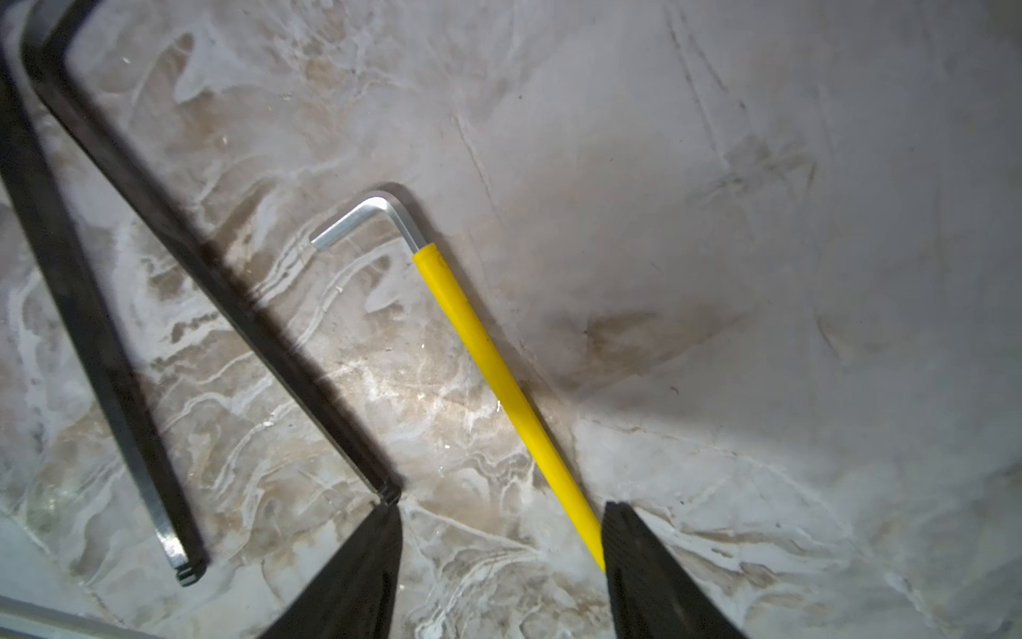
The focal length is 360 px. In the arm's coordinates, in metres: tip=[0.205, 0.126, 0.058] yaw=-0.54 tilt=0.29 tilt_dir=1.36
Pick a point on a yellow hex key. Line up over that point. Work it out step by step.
Yellow hex key: pixel (498, 376)
Going straight down, the gripper lands at: (517, 434)
Gap right in the picture ≈ -0.008 m
Gap up in the picture ≈ 0.022 m
Picture right, in the arm's axes = (cos(yaw), sin(yaw)) = (cos(-0.54), sin(-0.54)) = (0.858, -0.514)
Picture up, in the arm's axes = (-sin(yaw), cos(yaw)) = (0.514, 0.858)
Move = gap right × picture right + gap up × picture up = -0.008 × (0.858, -0.514) + 0.022 × (0.514, 0.858) = (0.004, 0.023) m
Goal = tip + move = (0.205, 0.126) + (0.004, 0.023) = (0.209, 0.149) m
Length of the move = √(0.004² + 0.023²) = 0.023 m
Lined up to begin with (within 0.02 m)? 0.023 ≥ 0.02, so no
